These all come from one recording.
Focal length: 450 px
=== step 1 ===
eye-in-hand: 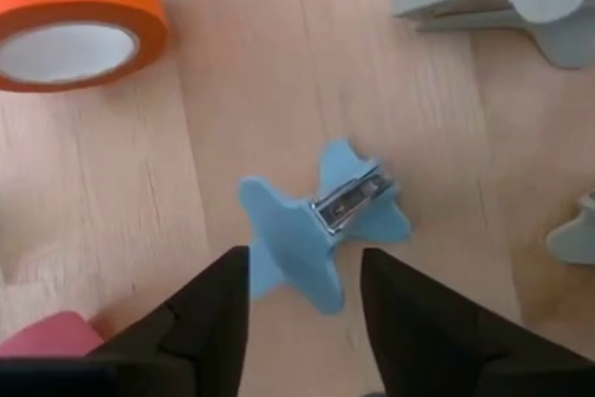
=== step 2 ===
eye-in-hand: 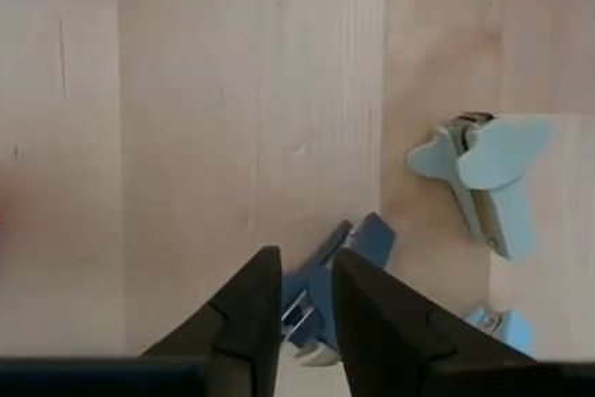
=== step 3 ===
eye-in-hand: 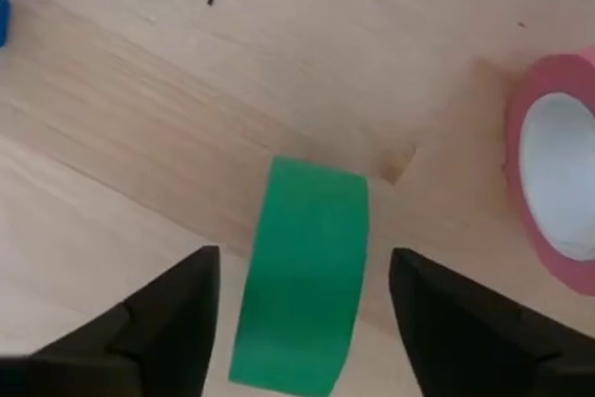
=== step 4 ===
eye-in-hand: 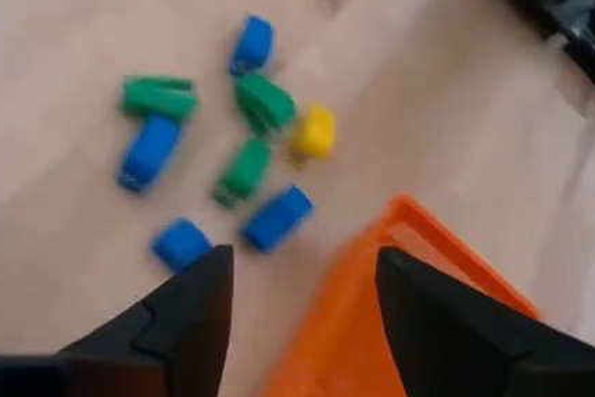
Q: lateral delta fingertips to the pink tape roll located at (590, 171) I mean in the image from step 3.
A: That's 2.5 inches to the right.
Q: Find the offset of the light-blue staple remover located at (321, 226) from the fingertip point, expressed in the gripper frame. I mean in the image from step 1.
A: About 0.1 inches to the right, 0.4 inches up and 0.1 inches forward.
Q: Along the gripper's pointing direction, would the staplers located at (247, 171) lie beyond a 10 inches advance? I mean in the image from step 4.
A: no
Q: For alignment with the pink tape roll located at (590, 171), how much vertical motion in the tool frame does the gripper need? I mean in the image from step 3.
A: Just 1.0 inches up.
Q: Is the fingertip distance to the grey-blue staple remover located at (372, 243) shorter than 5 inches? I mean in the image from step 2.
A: yes
